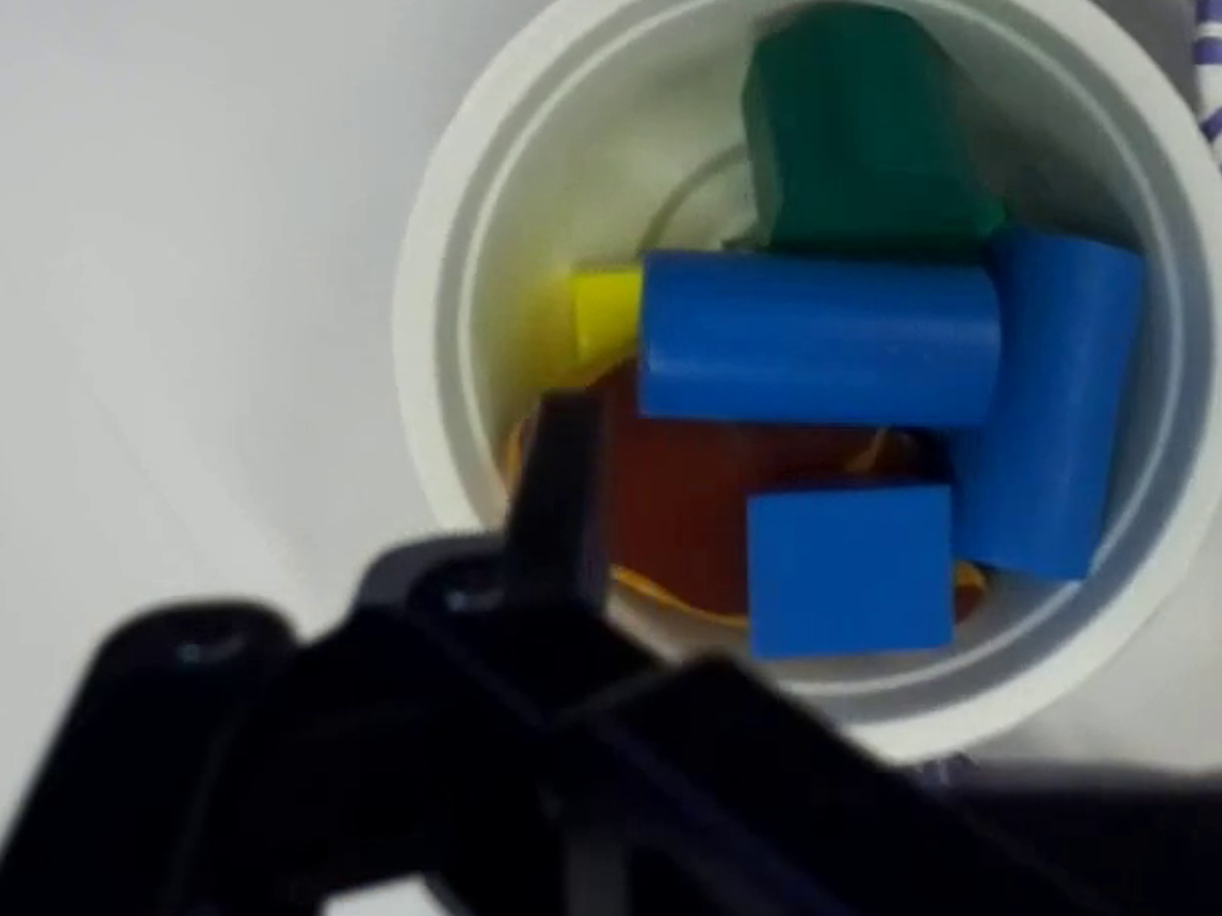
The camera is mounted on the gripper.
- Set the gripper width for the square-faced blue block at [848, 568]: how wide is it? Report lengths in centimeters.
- 3.8 centimeters
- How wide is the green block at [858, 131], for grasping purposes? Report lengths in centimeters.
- 4.3 centimeters
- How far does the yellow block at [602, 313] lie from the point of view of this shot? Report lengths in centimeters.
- 29.5 centimeters
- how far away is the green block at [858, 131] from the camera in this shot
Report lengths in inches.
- 10.6 inches
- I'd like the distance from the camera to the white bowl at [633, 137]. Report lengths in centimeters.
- 29.5 centimeters
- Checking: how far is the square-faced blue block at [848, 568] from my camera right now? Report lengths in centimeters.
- 27.3 centimeters
